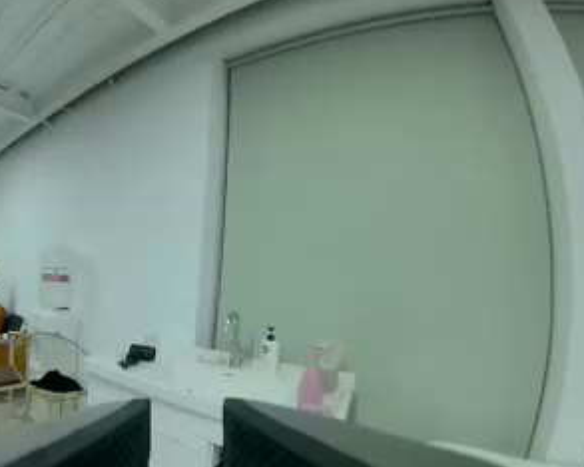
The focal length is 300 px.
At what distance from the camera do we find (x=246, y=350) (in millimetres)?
1327

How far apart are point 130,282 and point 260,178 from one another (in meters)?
1.009

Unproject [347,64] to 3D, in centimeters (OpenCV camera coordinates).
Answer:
(35.1, -92.0, 164.0)

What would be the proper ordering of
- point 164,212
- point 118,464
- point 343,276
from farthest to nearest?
1. point 164,212
2. point 343,276
3. point 118,464

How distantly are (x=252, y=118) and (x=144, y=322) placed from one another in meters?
1.381

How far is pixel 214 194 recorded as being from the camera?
1.646m

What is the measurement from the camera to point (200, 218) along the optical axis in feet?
5.119

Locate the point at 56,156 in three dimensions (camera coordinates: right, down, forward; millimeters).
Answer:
(-2134, -778, 2197)

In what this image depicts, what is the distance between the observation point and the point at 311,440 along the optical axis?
77mm

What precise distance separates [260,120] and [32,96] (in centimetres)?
250.1

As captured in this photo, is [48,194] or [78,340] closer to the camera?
[78,340]

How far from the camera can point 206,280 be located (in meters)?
1.548

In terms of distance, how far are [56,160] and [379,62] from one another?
8.880ft

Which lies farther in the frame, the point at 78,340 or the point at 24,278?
the point at 24,278

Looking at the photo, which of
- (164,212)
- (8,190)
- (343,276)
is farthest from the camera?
(8,190)

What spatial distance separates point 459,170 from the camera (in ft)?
4.610

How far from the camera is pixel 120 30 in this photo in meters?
1.748

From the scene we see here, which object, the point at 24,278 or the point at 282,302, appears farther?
the point at 24,278

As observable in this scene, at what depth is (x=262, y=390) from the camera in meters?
1.191

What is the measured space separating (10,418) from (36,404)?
46.2 centimetres

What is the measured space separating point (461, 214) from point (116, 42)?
8.241 ft

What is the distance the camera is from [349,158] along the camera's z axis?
155.7cm

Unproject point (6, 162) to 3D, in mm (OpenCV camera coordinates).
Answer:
(-3568, -1019, 2685)
